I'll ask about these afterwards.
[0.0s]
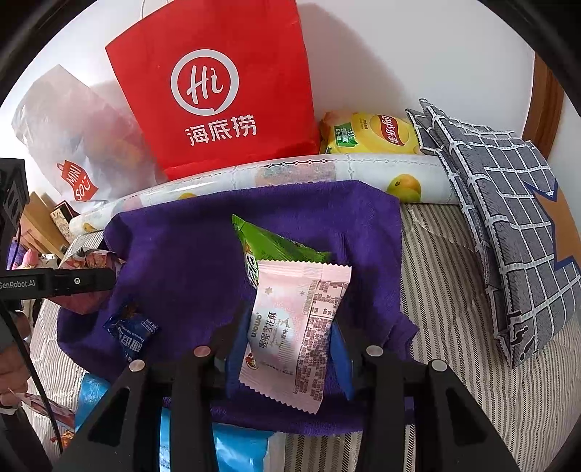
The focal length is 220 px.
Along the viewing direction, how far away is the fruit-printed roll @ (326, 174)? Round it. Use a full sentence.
The image puts the fruit-printed roll @ (326, 174) at a depth of 22 centimetres.

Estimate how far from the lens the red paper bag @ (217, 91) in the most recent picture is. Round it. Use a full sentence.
The range from the camera to the red paper bag @ (217, 91) in the most recent picture is 19 centimetres.

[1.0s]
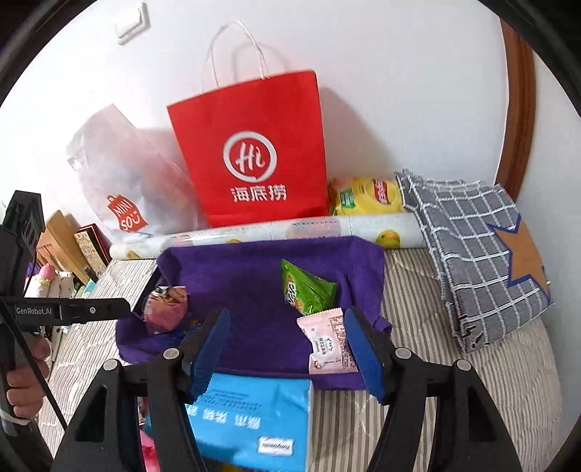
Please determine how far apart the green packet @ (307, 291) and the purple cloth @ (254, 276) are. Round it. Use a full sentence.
The distance from the green packet @ (307, 291) to the purple cloth @ (254, 276) is 11 centimetres.

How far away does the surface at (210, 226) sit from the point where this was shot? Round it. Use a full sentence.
In camera coordinates, the surface at (210, 226) has a depth of 46 centimetres.

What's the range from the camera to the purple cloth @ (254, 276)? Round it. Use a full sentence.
The camera depth at the purple cloth @ (254, 276) is 34 centimetres.

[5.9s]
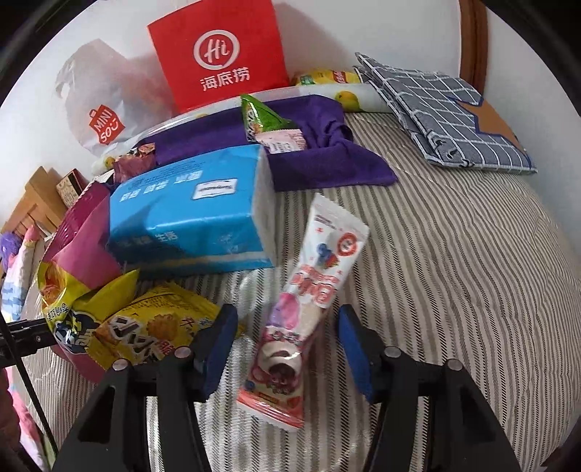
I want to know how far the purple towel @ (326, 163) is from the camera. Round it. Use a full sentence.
The range from the camera to the purple towel @ (326, 163) is 18 centimetres.

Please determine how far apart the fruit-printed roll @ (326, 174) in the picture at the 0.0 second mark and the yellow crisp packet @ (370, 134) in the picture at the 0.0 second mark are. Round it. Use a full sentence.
In the real scene, the fruit-printed roll @ (326, 174) in the picture at the 0.0 second mark and the yellow crisp packet @ (370, 134) in the picture at the 0.0 second mark are separated by 11 centimetres, point to point.

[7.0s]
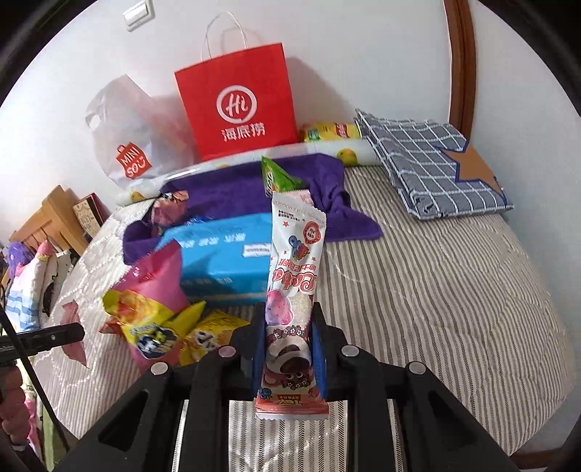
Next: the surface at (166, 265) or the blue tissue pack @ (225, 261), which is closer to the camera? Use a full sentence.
Comparing the surface at (166, 265) and the blue tissue pack @ (225, 261), the smaller distance from the camera belongs to the surface at (166, 265).

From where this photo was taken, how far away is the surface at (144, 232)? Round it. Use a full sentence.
The surface at (144, 232) sits 33 centimetres from the camera.

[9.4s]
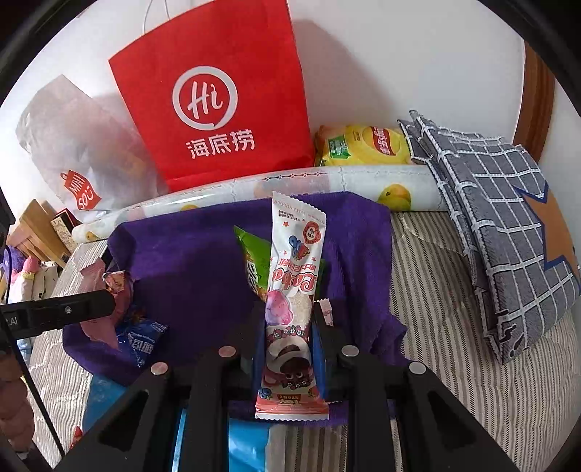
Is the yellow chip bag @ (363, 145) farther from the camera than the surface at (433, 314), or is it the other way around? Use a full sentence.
In this photo, of the yellow chip bag @ (363, 145) and the surface at (433, 314), the more distant one is the yellow chip bag @ (363, 145).

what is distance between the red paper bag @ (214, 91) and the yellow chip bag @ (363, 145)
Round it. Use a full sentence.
The distance separating the red paper bag @ (214, 91) and the yellow chip bag @ (363, 145) is roughly 21 centimetres.

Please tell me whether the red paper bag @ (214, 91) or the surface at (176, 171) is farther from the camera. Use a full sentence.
Given the red paper bag @ (214, 91) and the surface at (176, 171), the farther one from the lens is the surface at (176, 171).

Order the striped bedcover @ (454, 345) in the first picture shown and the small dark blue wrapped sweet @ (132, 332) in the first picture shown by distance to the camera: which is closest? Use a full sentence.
Of the striped bedcover @ (454, 345) in the first picture shown and the small dark blue wrapped sweet @ (132, 332) in the first picture shown, the lower depth value goes to the striped bedcover.

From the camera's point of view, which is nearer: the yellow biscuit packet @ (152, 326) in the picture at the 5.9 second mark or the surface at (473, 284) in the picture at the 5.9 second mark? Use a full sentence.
Comparing the yellow biscuit packet @ (152, 326) in the picture at the 5.9 second mark with the surface at (473, 284) in the picture at the 5.9 second mark, the nearer to the camera is the yellow biscuit packet @ (152, 326) in the picture at the 5.9 second mark.

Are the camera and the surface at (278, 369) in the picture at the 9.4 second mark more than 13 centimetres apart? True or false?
false

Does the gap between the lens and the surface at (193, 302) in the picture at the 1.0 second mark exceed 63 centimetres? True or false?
false

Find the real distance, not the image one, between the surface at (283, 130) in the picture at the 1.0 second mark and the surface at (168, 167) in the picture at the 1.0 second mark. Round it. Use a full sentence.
The distance from the surface at (283, 130) in the picture at the 1.0 second mark to the surface at (168, 167) in the picture at the 1.0 second mark is 25 centimetres.

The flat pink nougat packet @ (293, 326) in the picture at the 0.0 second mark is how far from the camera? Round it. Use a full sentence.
The image puts the flat pink nougat packet @ (293, 326) in the picture at the 0.0 second mark at a depth of 10 centimetres.

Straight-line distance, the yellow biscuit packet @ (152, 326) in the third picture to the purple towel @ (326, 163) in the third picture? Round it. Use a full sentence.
The actual distance between the yellow biscuit packet @ (152, 326) in the third picture and the purple towel @ (326, 163) in the third picture is close to 18 centimetres.

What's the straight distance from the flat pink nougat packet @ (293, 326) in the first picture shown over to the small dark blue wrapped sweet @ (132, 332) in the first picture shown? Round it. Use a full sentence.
The actual distance between the flat pink nougat packet @ (293, 326) in the first picture shown and the small dark blue wrapped sweet @ (132, 332) in the first picture shown is close to 16 centimetres.

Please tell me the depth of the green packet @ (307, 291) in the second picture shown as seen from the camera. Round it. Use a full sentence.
From the lens, the green packet @ (307, 291) in the second picture shown is about 25 centimetres away.

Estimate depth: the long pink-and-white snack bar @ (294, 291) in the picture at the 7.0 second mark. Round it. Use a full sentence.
The long pink-and-white snack bar @ (294, 291) in the picture at the 7.0 second mark lies at roughly 11 centimetres from the camera.

